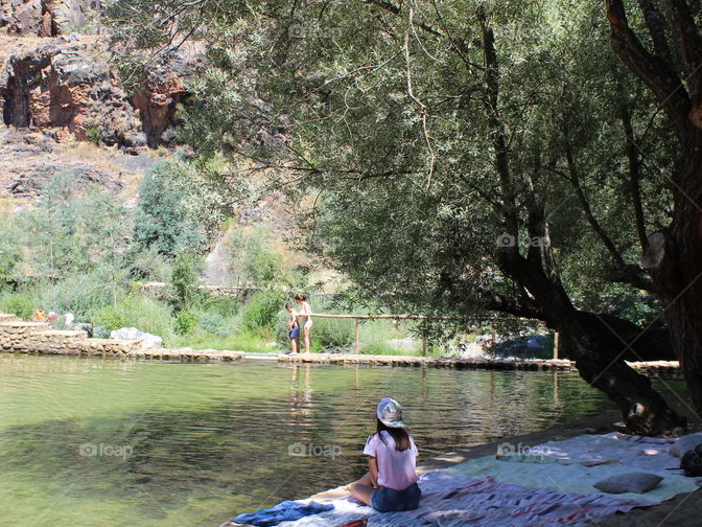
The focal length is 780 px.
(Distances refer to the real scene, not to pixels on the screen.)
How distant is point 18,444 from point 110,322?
39.0 feet

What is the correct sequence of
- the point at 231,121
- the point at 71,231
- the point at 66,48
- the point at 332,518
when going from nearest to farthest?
the point at 332,518, the point at 231,121, the point at 71,231, the point at 66,48

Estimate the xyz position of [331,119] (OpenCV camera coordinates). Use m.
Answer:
(-0.22, -1.59, 8.69)

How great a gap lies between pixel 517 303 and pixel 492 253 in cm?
122

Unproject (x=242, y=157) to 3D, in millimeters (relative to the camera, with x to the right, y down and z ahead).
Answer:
(-1307, -1281, 9383)

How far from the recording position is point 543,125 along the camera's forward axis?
8.88 meters

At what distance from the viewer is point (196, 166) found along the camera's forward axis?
9.14m

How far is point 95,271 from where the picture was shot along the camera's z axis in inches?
1027

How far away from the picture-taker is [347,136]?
861cm

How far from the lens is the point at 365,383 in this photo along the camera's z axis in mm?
15560

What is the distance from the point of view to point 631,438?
9008 mm

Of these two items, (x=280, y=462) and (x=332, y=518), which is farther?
(x=280, y=462)

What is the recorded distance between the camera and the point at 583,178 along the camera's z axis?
9.26 m

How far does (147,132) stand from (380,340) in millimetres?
31694

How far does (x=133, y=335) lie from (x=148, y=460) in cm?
1153

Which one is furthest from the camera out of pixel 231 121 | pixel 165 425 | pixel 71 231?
pixel 71 231

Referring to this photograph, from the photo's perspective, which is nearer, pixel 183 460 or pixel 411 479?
pixel 411 479

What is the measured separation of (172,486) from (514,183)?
16.1ft

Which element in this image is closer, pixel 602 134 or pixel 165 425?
pixel 602 134

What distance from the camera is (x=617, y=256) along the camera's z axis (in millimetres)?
9310

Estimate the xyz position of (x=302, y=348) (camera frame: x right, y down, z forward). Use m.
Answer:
(-1.26, 2.20, 20.13)

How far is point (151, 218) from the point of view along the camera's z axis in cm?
3414

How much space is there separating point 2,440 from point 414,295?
18.6 feet
